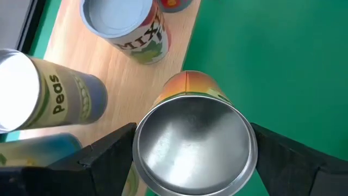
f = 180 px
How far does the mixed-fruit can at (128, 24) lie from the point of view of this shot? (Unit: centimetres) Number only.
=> 14.2
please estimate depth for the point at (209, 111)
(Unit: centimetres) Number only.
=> 9.3
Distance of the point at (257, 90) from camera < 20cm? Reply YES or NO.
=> NO
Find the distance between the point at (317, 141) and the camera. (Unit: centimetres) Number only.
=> 31.3
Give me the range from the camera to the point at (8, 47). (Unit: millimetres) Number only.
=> 422
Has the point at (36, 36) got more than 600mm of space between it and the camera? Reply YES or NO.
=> NO
